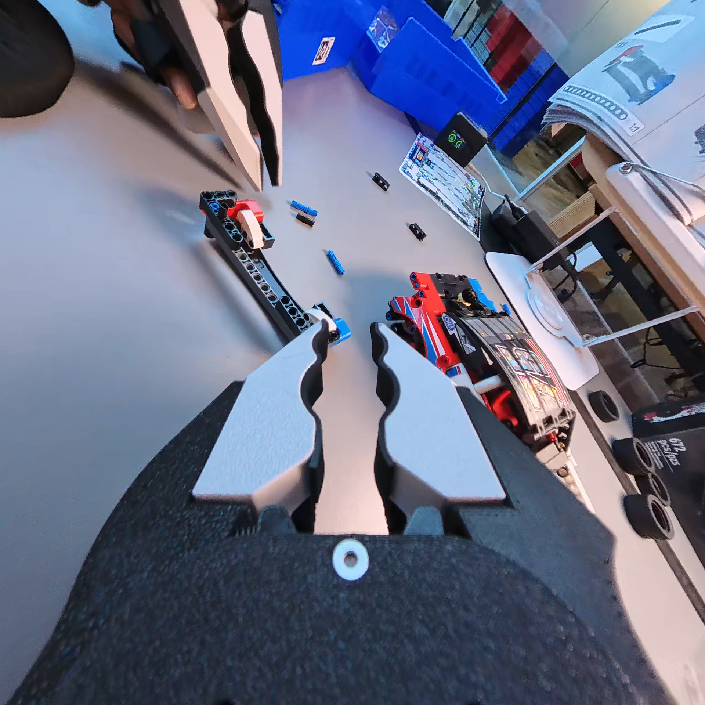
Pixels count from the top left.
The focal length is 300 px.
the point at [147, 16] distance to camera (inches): 7
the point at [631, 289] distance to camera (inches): 54
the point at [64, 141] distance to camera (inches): 7
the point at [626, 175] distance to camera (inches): 12
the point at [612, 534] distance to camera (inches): 11
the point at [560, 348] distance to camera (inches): 17
